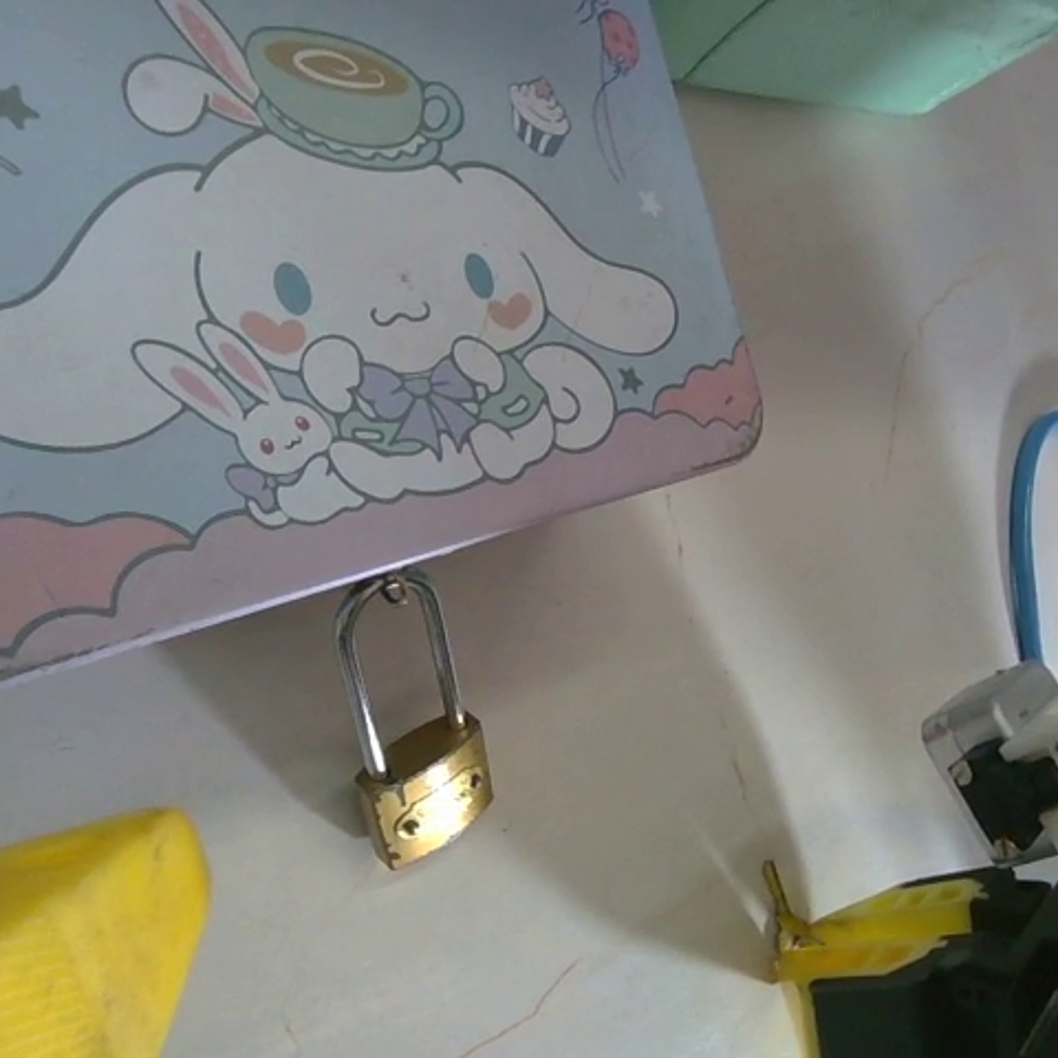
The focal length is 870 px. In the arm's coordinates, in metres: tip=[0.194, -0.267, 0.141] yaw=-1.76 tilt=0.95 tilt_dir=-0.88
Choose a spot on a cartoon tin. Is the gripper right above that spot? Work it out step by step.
Cartoon tin: at (314, 331)
Spot straight below the gripper: (252, 796)
Error right in the image ≈ -0.021 m, after correcting for the viewing angle (in raw pixels, the point is right of the landing spot)
Error up in the image ≈ 0.074 m
Image right, in the arm's axes = (cos(yaw), sin(yaw)) = (cos(-1.76), sin(-1.76)) = (-0.188, -0.982)
Image up, in the arm's axes = (-sin(yaw), cos(yaw)) = (0.982, -0.188)
Move = error right * image right + error up * image up = -0.021 * (-0.188, -0.982) + 0.074 * (0.982, -0.188) = (0.077, 0.007) m
Target = tip + move = (0.194, -0.267) + (0.077, 0.007) = (0.271, -0.260) m
Distance to move = sqrt(0.077^2 + 0.007^2) = 0.077 m
Lined up (within 0.02 m)? 0.077 >= 0.02, so no
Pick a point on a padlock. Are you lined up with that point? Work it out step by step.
Padlock: at (424, 783)
Spot straight below the gripper: (252, 796)
Error right in the image ≈ 0.029 m
Error up in the image ≈ 0.003 m
Image right, in the arm's axes = (cos(yaw), sin(yaw)) = (cos(-1.76), sin(-1.76)) = (-0.188, -0.982)
Image up, in the arm's axes = (-sin(yaw), cos(yaw)) = (0.982, -0.188)
Move = error right * image right + error up * image up = 0.029 * (-0.188, -0.982) + 0.003 * (0.982, -0.188) = (-0.003, -0.029) m
Target = tip + move = (0.194, -0.267) + (-0.003, -0.029) = (0.191, -0.296) m
Distance to move = sqrt((-0.003)^2 + (-0.029)^2) = 0.029 m
Lined up (within 0.02 m)? 0.029 >= 0.02, so no
